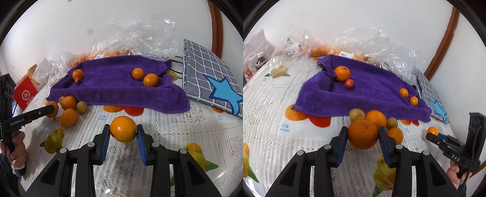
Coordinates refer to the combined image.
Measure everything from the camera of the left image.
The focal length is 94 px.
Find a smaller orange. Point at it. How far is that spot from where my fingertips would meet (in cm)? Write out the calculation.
Where the fingertips would meet: pixel (124, 128), depth ≈ 12.9 cm
Smaller orange: pixel (123, 128), depth ≈ 10.4 cm
Ahead = object depth − fingertip depth = 10.4 − 12.9 = -2.5 cm
Right of the fingertips ≈ -0.1 cm
Down from the fingertips ≈ -0.7 cm
Distance = √(ahead² + right² + down²) = √((-2.5)² + (-0.1)² + (-0.7)²) = 2.6 cm
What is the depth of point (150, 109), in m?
0.171
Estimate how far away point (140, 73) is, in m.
0.221
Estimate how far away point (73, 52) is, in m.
0.506
